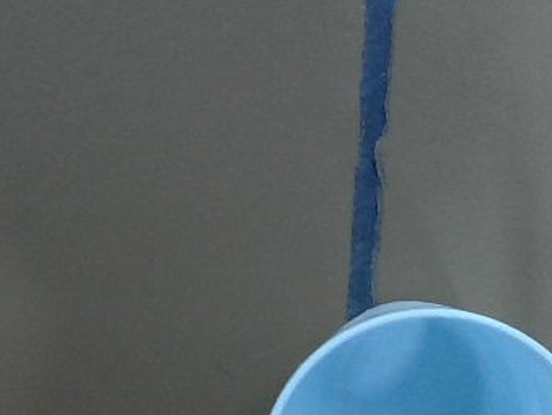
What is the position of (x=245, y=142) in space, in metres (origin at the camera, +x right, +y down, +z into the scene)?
(-0.010, -0.022, 0.251)

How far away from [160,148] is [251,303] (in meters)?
0.060

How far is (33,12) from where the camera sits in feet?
0.847

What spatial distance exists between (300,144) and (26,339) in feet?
0.375

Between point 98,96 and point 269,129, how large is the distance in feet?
0.193

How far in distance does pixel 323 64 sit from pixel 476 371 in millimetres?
111

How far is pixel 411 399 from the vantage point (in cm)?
24.2

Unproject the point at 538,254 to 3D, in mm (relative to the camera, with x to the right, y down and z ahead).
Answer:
(85, 15, 240)

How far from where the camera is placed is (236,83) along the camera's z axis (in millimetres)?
250

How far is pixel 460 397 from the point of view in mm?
239

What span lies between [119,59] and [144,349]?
9.8 cm

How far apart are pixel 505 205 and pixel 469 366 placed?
5.3 centimetres

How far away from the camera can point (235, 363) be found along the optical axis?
0.829 ft

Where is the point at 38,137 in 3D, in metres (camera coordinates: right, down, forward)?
(-0.080, -0.024, 0.259)

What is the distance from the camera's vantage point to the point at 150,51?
9.99 inches

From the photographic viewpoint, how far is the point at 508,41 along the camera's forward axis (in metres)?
0.239

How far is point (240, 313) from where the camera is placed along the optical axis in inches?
9.93

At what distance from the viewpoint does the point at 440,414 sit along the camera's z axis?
0.788ft
